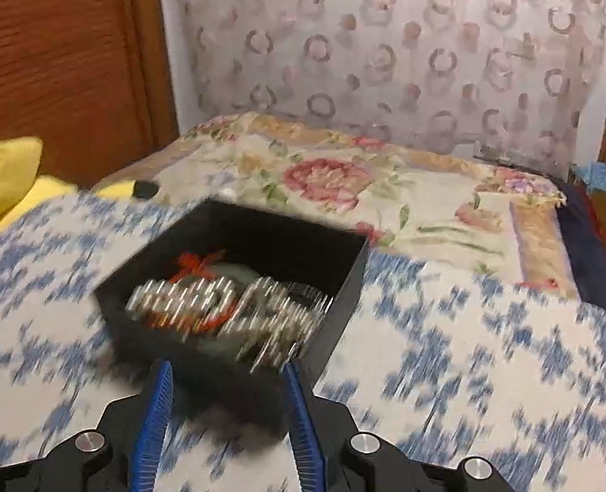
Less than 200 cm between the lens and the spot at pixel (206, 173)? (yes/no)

Yes.

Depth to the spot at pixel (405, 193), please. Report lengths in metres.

About 1.057 m.

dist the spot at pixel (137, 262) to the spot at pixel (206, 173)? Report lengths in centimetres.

About 87.2 cm.

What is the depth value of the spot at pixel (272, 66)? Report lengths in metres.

About 1.961 m.

